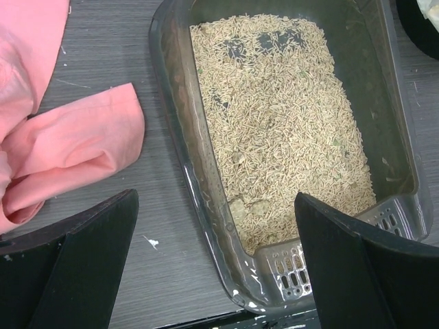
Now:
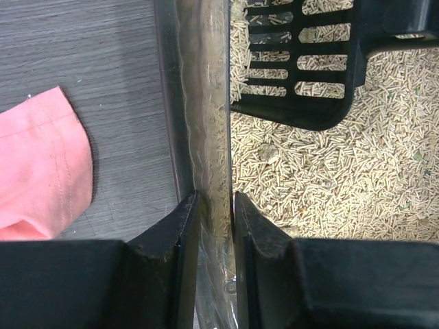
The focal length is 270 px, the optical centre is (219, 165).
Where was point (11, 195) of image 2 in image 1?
[95, 139]
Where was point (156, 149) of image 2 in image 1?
hidden
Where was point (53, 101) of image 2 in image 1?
[125, 91]
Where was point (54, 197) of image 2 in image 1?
[122, 143]
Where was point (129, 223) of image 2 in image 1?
[161, 175]
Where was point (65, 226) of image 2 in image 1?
[123, 166]
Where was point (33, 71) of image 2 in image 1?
[116, 73]
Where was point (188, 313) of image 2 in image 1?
on the gripper
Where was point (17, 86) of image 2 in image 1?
[104, 81]
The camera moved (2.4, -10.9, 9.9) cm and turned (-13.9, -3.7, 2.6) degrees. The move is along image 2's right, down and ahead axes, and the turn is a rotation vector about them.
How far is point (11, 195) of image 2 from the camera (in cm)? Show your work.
Same point in image 1: (95, 139)
Lens distortion: small
Without the rotation = (95, 139) rotated by (13.9, 3.7, -2.6) degrees = (107, 77)
Shift in y = 77 - 195 = -118 px
Pixels from centre = 77 - 165 = -88 px
Depth = (focal length × move down - pixels from centre × move ahead) / shift = (270 × (-10.9) - (-88) × 9.9) / (-118) = (-2943 - (-871.2)) / (-118) = -2071.8 / (-118) = 17.6 cm
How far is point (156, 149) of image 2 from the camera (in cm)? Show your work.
Same point in image 1: hidden, so can't triangulate
Depth by eye ≈ 21.0 cm
